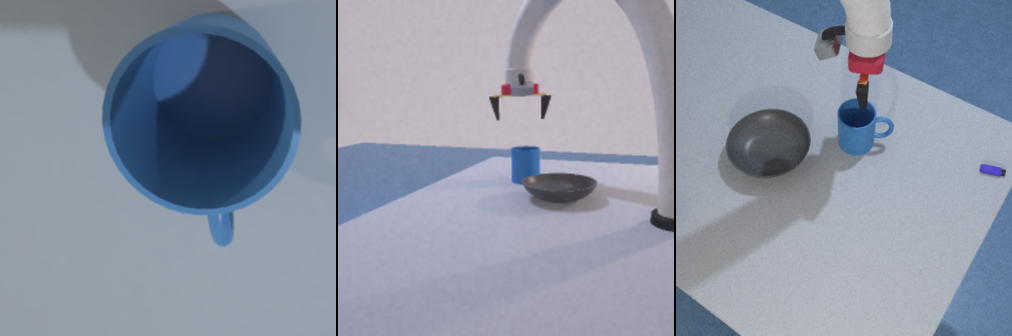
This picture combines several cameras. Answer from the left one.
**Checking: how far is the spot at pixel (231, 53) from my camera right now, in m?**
0.214 m

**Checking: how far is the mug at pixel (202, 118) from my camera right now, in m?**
0.232 m

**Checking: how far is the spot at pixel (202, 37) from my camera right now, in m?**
0.214 m

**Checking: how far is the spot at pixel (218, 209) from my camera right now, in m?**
0.159 m

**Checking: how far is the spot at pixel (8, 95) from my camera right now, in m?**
0.251 m

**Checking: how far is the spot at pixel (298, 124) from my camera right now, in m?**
0.139 m

